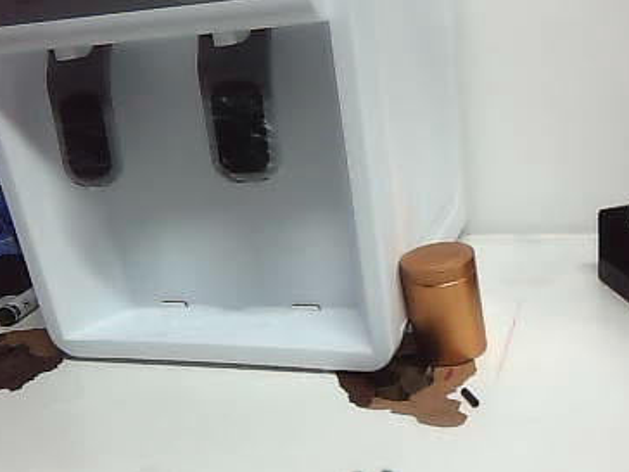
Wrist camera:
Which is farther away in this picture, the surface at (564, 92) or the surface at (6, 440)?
the surface at (564, 92)
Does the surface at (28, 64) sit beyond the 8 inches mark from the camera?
yes
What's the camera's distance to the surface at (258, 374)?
19.7 inches
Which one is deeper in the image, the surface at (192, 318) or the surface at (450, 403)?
the surface at (192, 318)
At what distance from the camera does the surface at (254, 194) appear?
19.5 inches
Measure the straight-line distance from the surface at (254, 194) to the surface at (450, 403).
6.9 inches
